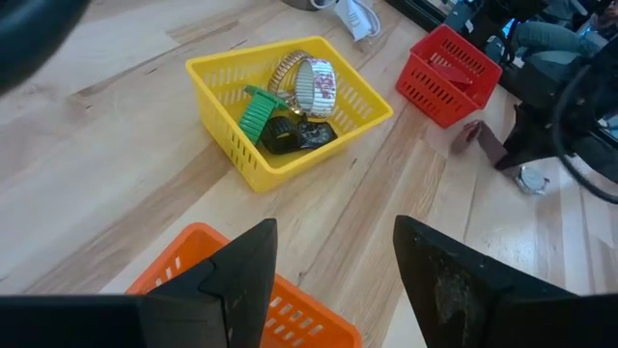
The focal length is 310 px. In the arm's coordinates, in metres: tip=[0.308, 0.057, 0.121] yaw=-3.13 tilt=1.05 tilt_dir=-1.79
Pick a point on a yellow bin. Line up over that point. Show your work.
Yellow bin: pixel (222, 72)
Where the gripper would land: (279, 293)
Error right in the image ≈ -0.058 m
Error up in the image ≈ 0.174 m
Image right, in the arm's axes = (cos(yaw), sin(yaw)) = (cos(-3.13), sin(-3.13)) = (-1.000, -0.012)
Image up, in the arm's axes = (-sin(yaw), cos(yaw)) = (0.012, -1.000)
Move = error right × image right + error up × image up = -0.058 × (-1.000, -0.012) + 0.174 × (0.012, -1.000) = (0.060, -0.173) m
New position = tip + move = (0.308, 0.057) + (0.060, -0.173) = (0.368, -0.116) m
Length of the move = √(0.060² + (-0.173)²) = 0.183 m
Lined up to begin with (within 0.02 m)? 0.183 ≥ 0.02, so no
